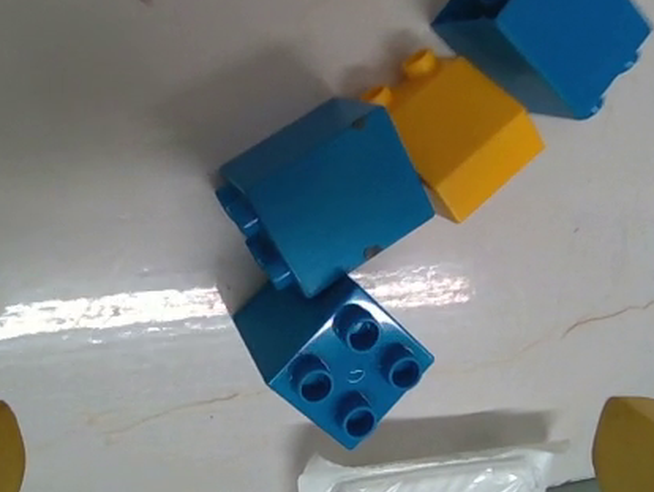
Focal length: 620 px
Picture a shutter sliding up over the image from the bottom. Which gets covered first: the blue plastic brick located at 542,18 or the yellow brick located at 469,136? the yellow brick
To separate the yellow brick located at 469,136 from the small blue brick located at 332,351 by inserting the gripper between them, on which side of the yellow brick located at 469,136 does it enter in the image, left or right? left
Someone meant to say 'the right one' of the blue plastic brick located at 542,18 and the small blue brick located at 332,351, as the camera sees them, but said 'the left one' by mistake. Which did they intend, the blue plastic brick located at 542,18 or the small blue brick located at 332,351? the blue plastic brick
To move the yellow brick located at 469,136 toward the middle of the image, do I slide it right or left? left
